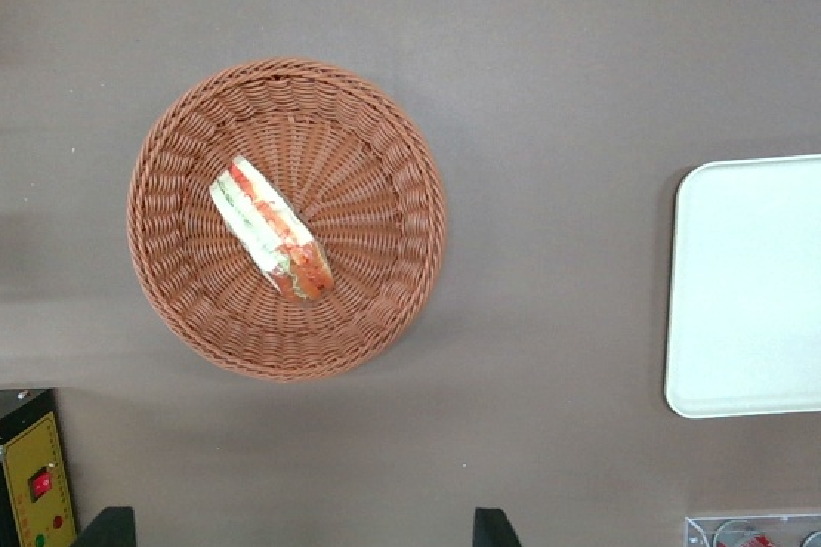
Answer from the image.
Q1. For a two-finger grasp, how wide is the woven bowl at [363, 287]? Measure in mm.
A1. ~291 millimetres

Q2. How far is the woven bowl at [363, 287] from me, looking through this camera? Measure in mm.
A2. ~580 millimetres

